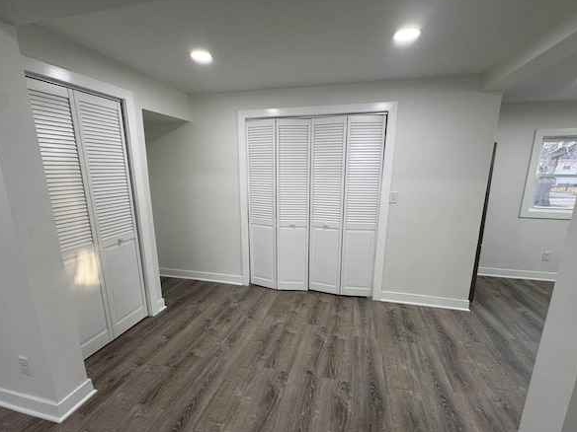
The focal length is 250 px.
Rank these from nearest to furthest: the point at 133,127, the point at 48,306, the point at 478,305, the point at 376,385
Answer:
the point at 48,306, the point at 376,385, the point at 133,127, the point at 478,305

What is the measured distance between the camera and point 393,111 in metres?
2.45

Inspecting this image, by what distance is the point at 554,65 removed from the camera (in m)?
1.93

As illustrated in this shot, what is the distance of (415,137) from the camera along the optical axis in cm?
245

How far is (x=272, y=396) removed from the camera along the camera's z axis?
160cm

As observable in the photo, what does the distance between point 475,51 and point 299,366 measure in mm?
2680

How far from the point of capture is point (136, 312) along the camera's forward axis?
240cm

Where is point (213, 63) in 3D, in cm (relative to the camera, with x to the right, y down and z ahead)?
(-60, -124, 207)

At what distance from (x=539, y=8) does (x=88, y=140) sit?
2.92 meters

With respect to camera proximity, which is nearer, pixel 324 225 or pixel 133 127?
pixel 133 127

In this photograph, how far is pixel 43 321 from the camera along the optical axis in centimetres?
136

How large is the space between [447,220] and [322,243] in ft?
4.34

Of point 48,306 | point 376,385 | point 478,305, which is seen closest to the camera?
point 48,306

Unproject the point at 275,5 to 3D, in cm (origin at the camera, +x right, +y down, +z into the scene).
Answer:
(-7, -111, 134)

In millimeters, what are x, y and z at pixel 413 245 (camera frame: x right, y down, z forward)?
(1352, 319, 2625)

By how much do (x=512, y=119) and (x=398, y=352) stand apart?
3257 millimetres

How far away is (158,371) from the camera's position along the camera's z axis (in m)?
1.83

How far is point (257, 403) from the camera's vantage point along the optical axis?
1.55 m

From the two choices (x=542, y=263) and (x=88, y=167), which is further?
(x=542, y=263)

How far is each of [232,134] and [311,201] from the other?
47.5 inches

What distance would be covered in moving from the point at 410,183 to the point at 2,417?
11.5ft

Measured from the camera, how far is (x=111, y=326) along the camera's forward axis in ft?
7.04

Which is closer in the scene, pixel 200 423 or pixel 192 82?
pixel 200 423
